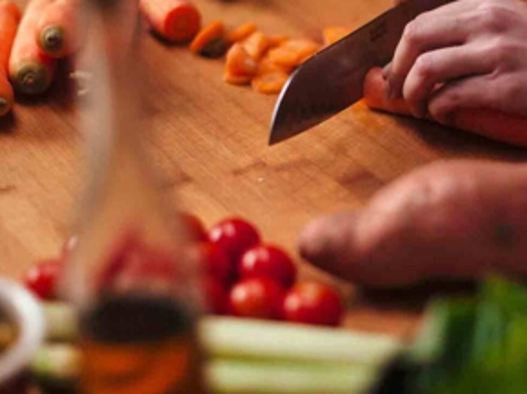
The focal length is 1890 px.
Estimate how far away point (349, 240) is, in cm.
86.7
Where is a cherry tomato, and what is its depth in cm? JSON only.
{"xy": [313, 304], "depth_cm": 84.0}
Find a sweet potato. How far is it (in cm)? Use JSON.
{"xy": [484, 222], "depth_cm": 86.0}
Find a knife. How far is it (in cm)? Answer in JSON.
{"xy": [353, 62], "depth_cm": 102.3}
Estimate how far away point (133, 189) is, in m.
0.708
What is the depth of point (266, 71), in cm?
107.8
